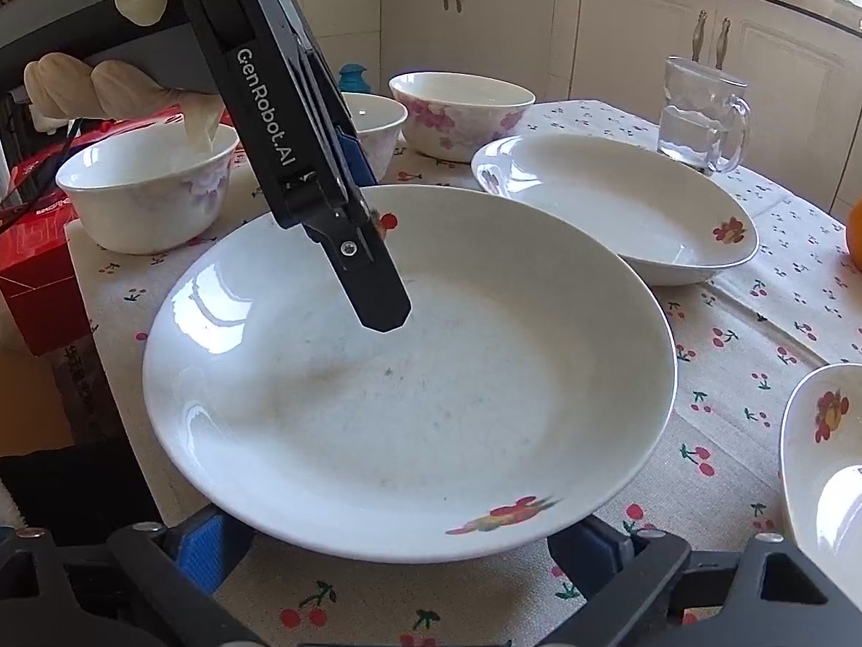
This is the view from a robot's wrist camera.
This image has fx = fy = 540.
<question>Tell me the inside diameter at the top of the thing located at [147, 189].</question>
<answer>102 mm</answer>
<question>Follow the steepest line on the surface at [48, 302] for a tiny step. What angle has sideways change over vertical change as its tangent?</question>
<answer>3 degrees</answer>
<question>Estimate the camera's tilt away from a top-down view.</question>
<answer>52 degrees</answer>
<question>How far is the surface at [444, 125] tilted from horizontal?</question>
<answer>74 degrees</answer>
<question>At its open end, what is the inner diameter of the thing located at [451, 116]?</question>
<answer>101 mm</answer>
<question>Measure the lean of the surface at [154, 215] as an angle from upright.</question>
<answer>21 degrees</answer>
